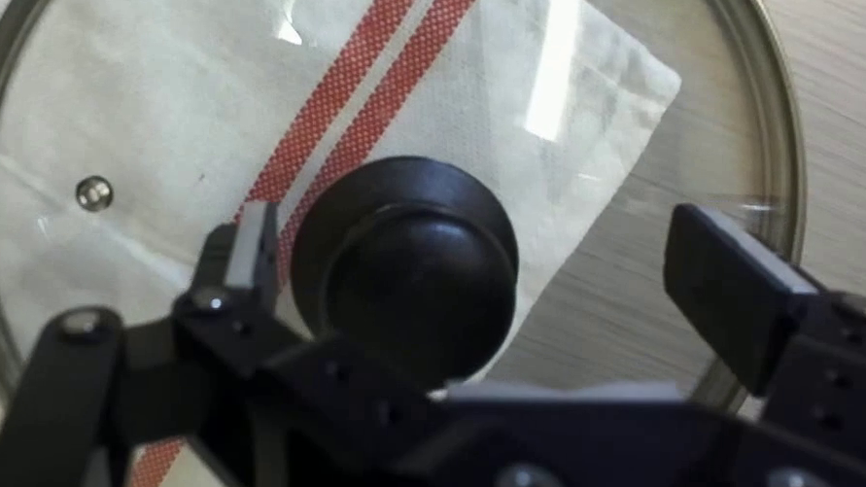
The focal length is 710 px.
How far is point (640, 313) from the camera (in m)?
0.23
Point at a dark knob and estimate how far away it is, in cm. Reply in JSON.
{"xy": [404, 270], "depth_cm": 16.2}
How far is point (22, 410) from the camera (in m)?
0.09
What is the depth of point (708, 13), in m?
0.21
